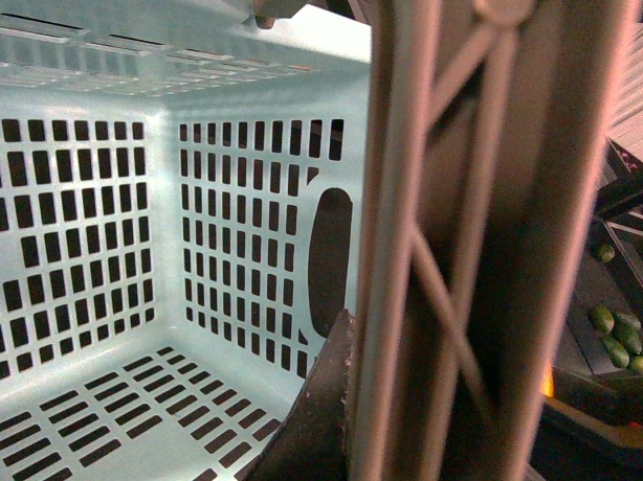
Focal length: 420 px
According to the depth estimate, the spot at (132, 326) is 0.345 meters from the camera.
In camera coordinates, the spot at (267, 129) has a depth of 0.265 meters.
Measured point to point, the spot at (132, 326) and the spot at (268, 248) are 0.146 meters apart.
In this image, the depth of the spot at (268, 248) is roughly 0.295 meters.
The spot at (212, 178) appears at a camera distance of 0.312 meters.
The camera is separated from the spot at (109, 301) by 0.325 meters.
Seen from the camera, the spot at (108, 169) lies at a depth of 0.301 meters.
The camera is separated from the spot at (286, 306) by 0.298 meters.
